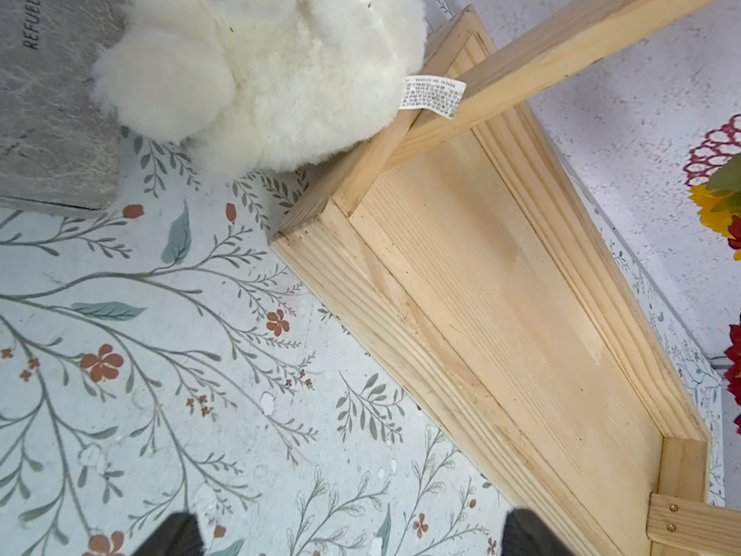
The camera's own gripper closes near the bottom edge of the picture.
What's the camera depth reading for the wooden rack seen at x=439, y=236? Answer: 340 millimetres
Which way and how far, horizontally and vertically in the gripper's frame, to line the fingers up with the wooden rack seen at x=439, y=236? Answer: 59 millimetres to the right, 35 millimetres down
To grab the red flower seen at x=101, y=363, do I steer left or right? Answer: left
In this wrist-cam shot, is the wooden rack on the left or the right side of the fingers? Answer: right
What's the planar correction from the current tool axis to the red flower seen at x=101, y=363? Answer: 115 millimetres to the left, 29 millimetres down
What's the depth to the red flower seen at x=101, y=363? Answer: 196 millimetres
